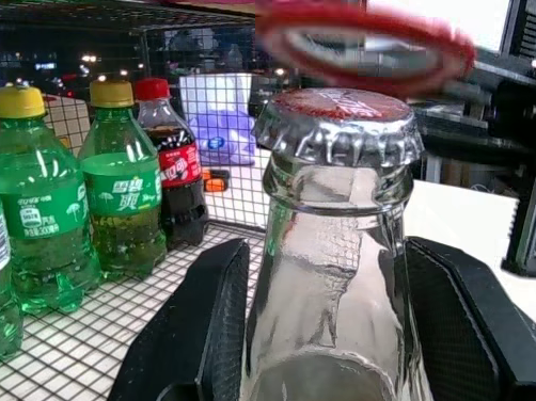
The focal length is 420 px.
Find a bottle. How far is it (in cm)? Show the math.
Location: (34, 173)
Endpoints: (9, 86), (69, 312)
Apparent span = sqrt((69 - 9)**2 + (312 - 86)**2) = 234 px
Actual span ~ 16.1 cm
Distance = focal length * actual span / apparent span = 420 * 16.1 / 234 = 28.9 cm
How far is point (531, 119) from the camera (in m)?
0.142
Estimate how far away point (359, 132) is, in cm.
7.9
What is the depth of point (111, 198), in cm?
31.7
